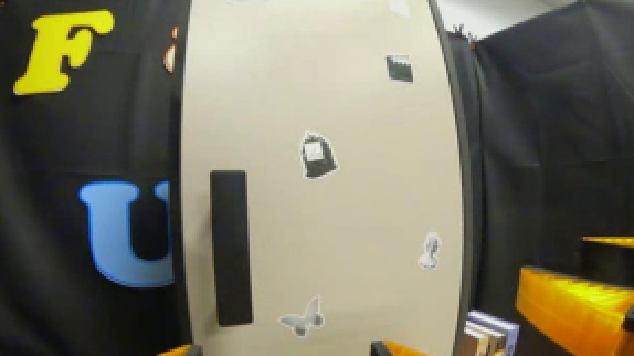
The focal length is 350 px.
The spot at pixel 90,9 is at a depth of 764 mm.
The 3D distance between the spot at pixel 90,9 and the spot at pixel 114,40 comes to 181 mm.
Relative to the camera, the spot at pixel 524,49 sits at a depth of 1218 mm.
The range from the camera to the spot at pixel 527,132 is 1238 mm.
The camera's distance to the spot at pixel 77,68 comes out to 744 mm.
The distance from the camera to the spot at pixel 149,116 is 834 mm.
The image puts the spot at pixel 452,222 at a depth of 434 mm.
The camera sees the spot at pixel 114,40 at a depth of 796 mm.
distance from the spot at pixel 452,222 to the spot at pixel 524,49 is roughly 1307 mm
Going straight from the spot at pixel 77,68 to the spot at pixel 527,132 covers 1647 mm.
